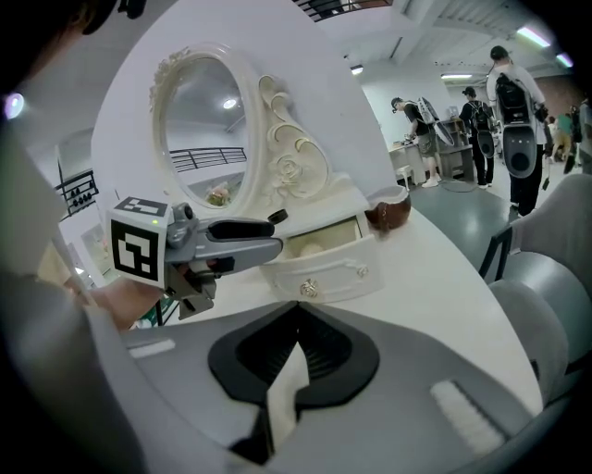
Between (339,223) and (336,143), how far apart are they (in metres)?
0.20

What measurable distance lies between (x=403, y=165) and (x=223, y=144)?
5997mm

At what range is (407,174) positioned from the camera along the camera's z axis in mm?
2360

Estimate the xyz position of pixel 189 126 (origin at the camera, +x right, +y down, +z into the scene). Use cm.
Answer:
(-359.5, -353.6, 320.5)

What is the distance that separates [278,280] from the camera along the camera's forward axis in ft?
0.64

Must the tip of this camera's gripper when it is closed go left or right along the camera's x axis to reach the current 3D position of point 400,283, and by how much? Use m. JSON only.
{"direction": "right", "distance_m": 0.137}

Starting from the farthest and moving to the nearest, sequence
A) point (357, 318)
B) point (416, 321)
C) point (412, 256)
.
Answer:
point (412, 256) > point (416, 321) > point (357, 318)

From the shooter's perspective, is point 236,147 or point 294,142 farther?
point 236,147

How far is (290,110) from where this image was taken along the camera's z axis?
27.1 centimetres

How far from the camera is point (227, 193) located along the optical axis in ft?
2.50

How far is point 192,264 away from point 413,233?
1.069ft

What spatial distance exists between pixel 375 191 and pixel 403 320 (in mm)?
287

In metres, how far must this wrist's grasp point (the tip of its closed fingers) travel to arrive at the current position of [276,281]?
0.10

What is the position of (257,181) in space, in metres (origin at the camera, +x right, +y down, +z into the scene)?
(-0.106, -0.134, 0.341)

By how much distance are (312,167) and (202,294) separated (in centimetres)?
31.1

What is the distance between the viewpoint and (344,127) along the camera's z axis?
268 millimetres

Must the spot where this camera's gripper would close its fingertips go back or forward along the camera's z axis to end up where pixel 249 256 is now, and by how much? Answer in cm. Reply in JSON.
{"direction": "forward", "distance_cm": 4.2}

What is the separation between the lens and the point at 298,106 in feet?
0.86

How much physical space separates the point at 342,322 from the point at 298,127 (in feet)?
1.12

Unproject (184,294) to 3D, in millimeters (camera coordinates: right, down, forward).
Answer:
(-120, 64, 117)

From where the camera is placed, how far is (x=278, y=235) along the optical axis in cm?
25.3

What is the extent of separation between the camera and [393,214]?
219 mm

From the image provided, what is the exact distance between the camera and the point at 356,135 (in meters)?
0.27

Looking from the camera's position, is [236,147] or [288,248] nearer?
[288,248]

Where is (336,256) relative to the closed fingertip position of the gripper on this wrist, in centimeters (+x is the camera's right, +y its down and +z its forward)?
(4.9, -2.7, 4.6)

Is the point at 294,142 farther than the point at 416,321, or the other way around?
the point at 294,142

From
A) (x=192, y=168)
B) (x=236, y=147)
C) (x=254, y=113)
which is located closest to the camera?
(x=254, y=113)
